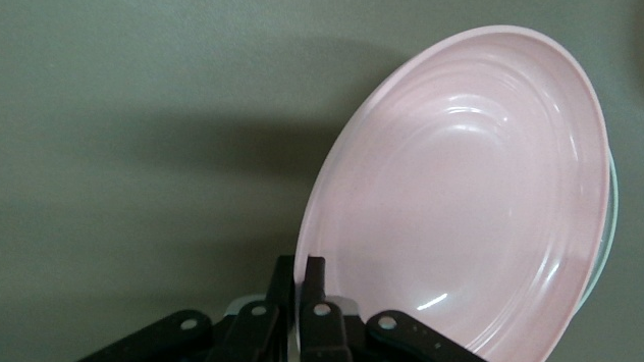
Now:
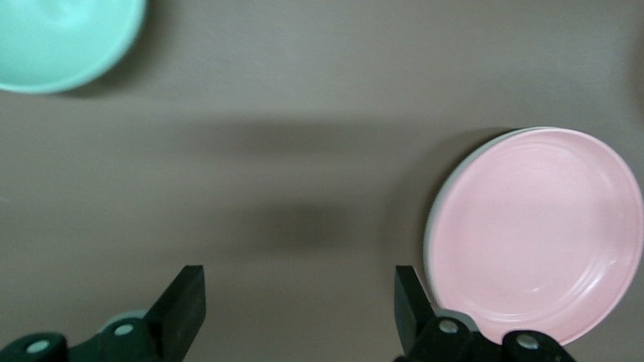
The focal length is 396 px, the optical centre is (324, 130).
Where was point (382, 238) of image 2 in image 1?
[256, 204]
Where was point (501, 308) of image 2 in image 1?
hidden
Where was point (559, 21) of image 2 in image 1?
out of view
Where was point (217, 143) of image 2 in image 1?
out of view
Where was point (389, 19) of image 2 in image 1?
out of view
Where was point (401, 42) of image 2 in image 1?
out of view
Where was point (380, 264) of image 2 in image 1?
[250, 243]
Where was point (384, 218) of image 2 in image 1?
[262, 176]
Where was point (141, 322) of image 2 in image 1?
on the gripper
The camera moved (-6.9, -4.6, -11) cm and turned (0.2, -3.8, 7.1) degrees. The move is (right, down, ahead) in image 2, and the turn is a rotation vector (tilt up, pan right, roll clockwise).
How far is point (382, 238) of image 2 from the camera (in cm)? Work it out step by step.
In image 1: (256, 204)
Lens distortion: small
Without the rotation = (256, 204) rotated by (-0.2, 3.8, -7.1) degrees = (292, 211)
Shift in x = 292 - 382 = -90 px
Pixels from centre = 292 - 324 = -32 px
Depth = (focal length * move right - pixels from centre * move ahead) / shift = (396 * (-6.9) - (-32) * (-11)) / (-90) = (-2732.4 - 352) / (-90) = -3084.4 / (-90) = 34.3 cm
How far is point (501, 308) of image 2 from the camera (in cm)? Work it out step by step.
In image 1: hidden, so can't triangulate
Depth: about 35.5 cm
